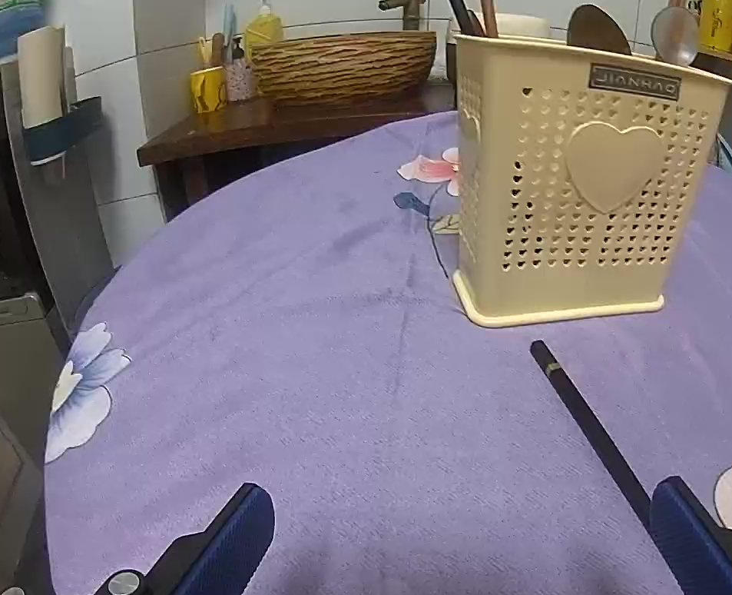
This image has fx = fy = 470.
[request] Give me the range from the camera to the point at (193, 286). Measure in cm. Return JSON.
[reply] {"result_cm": 32.0}
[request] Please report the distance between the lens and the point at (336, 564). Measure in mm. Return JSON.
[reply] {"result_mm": 150}
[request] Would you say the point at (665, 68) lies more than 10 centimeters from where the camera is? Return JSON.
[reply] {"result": true}
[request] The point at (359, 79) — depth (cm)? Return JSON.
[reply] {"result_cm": 79.2}
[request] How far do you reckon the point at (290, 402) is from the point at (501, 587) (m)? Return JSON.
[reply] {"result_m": 0.128}
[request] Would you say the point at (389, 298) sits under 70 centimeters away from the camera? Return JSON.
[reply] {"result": true}
